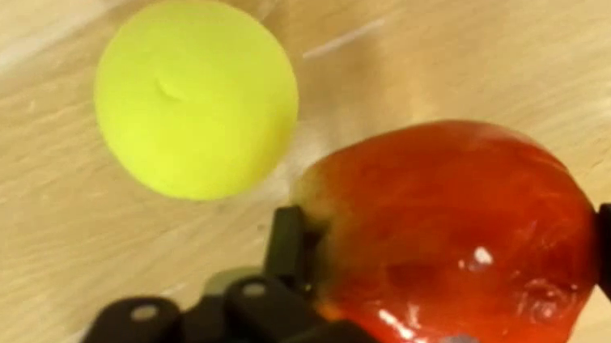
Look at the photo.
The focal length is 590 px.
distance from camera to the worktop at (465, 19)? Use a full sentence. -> The depth of the worktop at (465, 19) is 212 mm.
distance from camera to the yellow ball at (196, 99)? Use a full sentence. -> The depth of the yellow ball at (196, 99) is 170 mm.
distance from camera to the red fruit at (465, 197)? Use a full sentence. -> The depth of the red fruit at (465, 197) is 129 mm.
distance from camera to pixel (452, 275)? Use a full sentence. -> The depth of pixel (452, 275) is 124 mm.
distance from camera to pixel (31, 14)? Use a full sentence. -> The depth of pixel (31, 14) is 209 mm.
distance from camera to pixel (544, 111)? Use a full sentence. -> The depth of pixel (544, 111) is 234 mm.
